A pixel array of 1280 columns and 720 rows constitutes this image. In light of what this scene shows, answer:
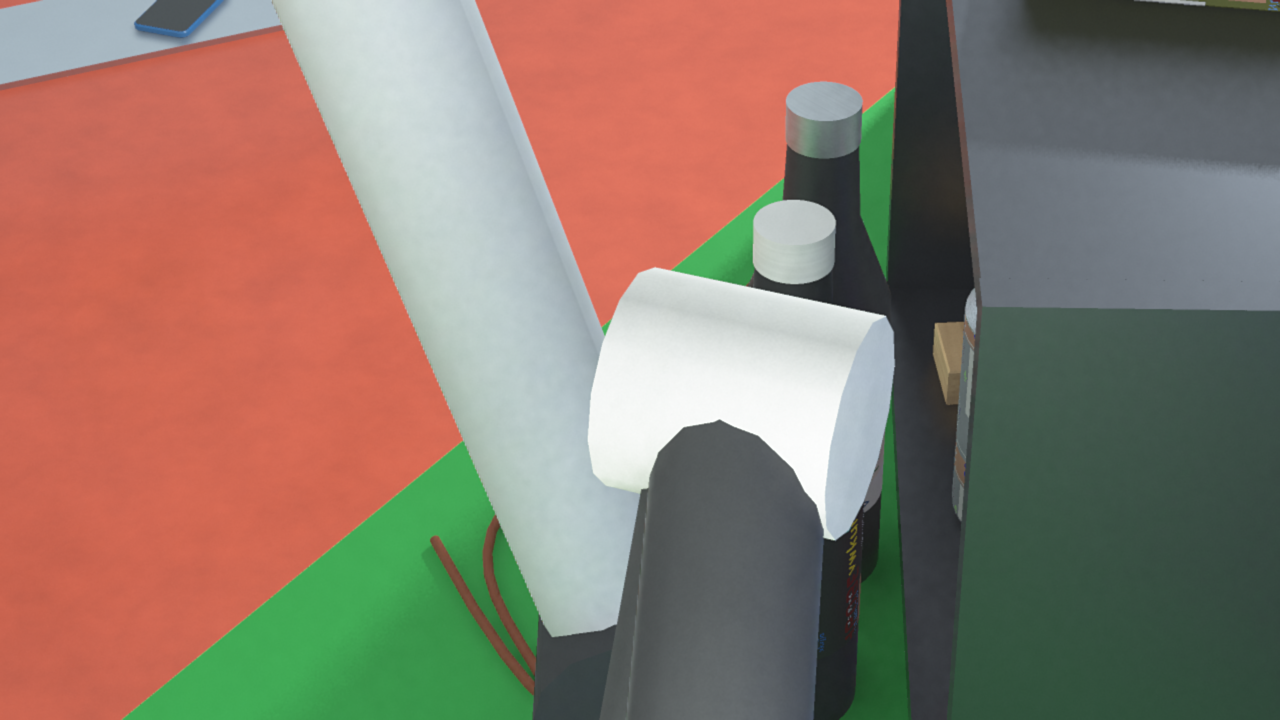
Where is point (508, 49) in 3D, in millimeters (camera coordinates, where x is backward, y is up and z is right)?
(-3090, 357, -151)

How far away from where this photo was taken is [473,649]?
3.739ft

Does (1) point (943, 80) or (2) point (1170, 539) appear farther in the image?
(1) point (943, 80)

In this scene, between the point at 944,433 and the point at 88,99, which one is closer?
the point at 944,433

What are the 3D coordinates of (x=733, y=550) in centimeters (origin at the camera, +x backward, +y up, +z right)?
(-64.2, -4.6, 2.2)

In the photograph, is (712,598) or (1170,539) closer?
(712,598)

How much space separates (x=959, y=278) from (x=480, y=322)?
52.9 centimetres

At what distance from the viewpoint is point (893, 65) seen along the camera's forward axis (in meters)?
3.049

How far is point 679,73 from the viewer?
9.977ft

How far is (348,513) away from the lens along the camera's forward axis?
242.0cm

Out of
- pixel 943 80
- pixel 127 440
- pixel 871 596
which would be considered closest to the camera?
pixel 871 596

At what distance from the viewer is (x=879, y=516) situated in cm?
116.6

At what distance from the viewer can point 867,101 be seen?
298.6 centimetres

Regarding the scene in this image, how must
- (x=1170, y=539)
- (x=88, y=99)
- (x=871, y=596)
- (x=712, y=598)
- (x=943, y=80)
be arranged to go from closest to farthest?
(x=712, y=598)
(x=1170, y=539)
(x=871, y=596)
(x=943, y=80)
(x=88, y=99)

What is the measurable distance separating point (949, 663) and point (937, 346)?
0.206 meters

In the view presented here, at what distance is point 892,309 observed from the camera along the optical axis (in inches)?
51.61

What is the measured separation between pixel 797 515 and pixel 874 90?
7.827 ft

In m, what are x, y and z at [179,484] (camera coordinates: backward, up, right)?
(-2.457, -0.114, -0.421)

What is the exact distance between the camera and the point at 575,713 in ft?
3.007

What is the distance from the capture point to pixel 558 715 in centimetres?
91.7

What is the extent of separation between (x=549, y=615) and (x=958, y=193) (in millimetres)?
449

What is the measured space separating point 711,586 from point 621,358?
0.220ft

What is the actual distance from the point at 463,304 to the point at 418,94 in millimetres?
75
